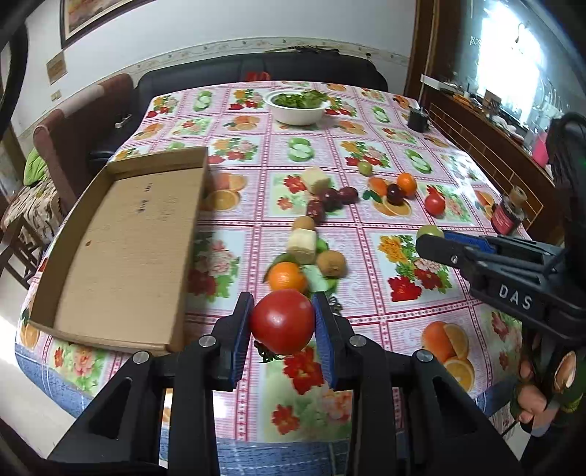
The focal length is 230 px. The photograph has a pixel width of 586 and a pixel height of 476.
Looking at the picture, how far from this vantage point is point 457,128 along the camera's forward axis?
0.824 m

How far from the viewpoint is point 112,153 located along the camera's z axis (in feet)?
3.145

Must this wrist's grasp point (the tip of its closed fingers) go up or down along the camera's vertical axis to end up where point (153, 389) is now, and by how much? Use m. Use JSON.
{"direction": "down", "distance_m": 0.017}

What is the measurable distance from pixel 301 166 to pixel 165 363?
13.16 inches

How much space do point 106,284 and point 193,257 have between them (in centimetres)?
11.3

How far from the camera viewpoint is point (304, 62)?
1182mm

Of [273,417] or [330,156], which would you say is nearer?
[273,417]

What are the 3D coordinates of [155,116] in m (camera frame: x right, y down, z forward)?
(-0.346, -0.340, 0.480)

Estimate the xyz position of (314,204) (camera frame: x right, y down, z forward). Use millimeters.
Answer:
(38, -43, 265)

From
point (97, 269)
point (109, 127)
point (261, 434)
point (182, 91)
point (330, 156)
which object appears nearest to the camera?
point (261, 434)

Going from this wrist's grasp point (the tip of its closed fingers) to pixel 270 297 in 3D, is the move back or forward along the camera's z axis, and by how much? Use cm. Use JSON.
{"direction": "back", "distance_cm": 2.2}

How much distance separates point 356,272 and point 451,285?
123mm

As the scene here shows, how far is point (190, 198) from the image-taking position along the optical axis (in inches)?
11.40

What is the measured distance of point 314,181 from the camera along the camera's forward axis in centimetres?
28.6

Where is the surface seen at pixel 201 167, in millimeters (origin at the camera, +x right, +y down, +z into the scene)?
(-131, -119, 340)

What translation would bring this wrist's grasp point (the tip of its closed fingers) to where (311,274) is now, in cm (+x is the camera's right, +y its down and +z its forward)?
(2.9, 0.0, 9.3)

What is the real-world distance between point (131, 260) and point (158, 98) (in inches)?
21.88

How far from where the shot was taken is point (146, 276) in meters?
0.207

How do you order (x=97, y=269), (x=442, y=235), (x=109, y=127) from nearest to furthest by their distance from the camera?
(x=442, y=235) → (x=97, y=269) → (x=109, y=127)

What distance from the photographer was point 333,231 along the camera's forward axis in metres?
0.261

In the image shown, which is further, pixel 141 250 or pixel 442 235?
pixel 141 250

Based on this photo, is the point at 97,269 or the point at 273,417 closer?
the point at 273,417

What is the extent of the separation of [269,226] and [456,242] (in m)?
0.198

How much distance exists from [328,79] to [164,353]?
5.518 ft

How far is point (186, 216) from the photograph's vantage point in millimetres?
266

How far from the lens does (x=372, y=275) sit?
8.73 inches

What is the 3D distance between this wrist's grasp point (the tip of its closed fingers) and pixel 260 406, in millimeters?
92
